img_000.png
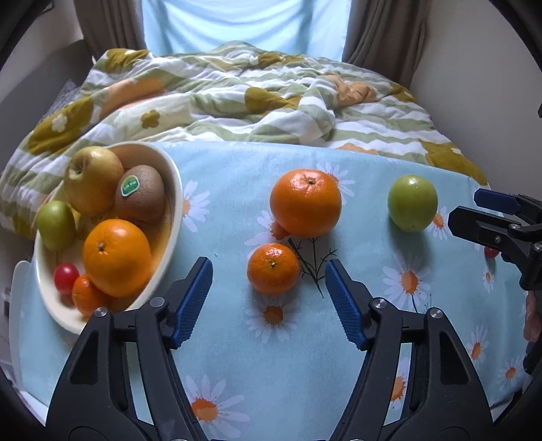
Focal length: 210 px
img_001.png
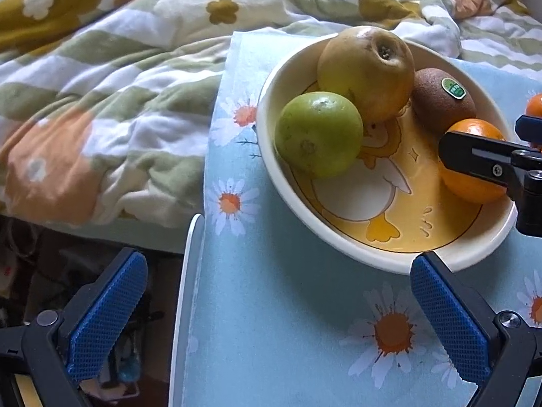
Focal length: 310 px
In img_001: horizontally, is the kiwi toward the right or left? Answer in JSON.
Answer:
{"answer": "right"}
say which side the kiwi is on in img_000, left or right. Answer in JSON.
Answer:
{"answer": "left"}
